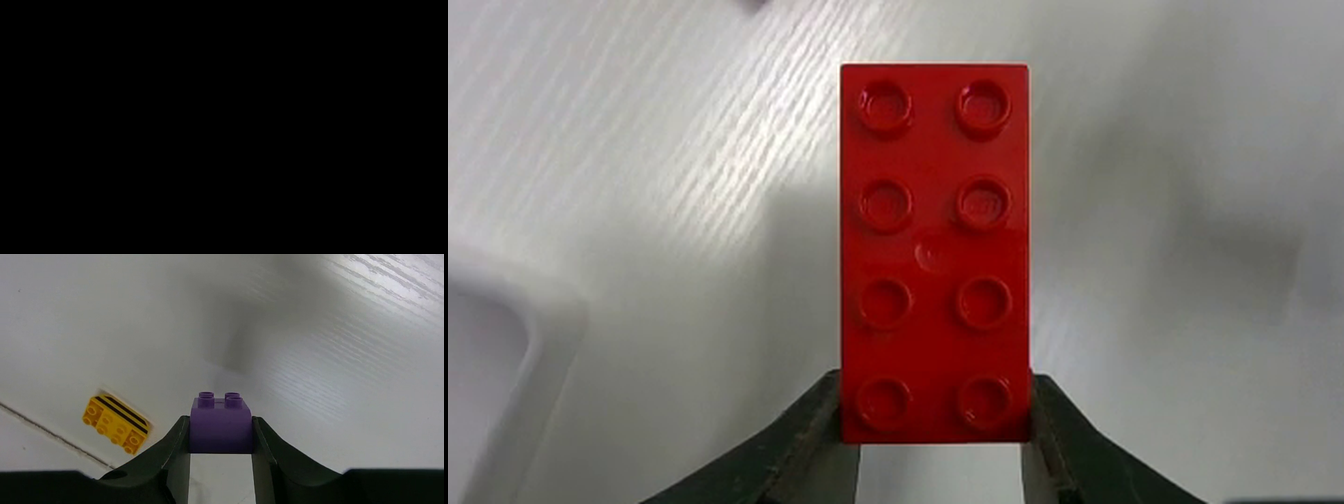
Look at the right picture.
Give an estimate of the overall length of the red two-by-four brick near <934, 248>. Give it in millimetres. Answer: 65 mm
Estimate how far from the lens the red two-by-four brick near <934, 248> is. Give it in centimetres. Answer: 12.8 cm
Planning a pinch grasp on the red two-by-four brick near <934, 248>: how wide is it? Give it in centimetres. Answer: 3.2 cm
